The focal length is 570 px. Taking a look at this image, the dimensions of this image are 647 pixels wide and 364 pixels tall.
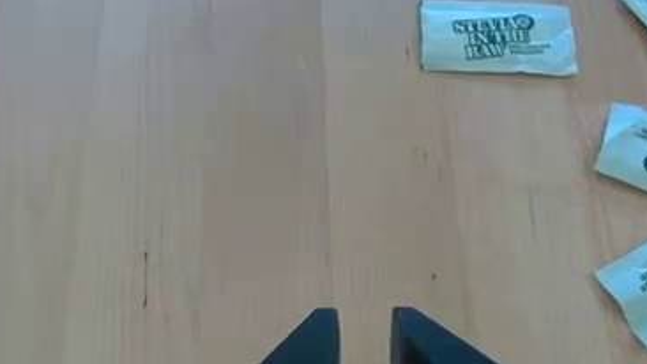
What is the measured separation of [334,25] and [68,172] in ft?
0.403

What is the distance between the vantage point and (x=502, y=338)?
19.4 cm

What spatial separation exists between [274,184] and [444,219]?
64 mm

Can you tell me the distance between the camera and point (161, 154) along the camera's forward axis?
0.716 ft

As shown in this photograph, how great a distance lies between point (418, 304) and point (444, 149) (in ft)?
0.204

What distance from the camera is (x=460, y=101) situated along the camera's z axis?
23.3cm

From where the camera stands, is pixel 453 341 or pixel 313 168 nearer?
pixel 453 341

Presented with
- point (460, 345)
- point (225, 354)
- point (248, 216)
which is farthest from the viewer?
point (248, 216)

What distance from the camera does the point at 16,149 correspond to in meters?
0.217

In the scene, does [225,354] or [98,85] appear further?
[98,85]

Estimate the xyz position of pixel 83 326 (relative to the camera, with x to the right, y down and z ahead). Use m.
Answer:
(-0.083, 0.050, 0.190)

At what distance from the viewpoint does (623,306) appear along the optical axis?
200 millimetres

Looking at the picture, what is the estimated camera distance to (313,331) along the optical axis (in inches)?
3.60

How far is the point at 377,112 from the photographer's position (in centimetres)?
23.0

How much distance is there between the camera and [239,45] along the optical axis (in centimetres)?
24.1

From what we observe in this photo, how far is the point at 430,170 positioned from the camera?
0.721 feet

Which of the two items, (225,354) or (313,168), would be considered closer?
(225,354)

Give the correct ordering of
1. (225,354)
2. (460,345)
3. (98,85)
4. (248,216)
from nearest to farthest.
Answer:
(460,345)
(225,354)
(248,216)
(98,85)

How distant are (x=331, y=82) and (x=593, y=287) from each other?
0.406ft

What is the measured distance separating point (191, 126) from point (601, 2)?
0.592 ft

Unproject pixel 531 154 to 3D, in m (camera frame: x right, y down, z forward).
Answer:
(0.079, -0.010, 0.224)

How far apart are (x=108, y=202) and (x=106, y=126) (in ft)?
0.107

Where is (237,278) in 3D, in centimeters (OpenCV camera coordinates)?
(-3.0, 3.4, 19.9)
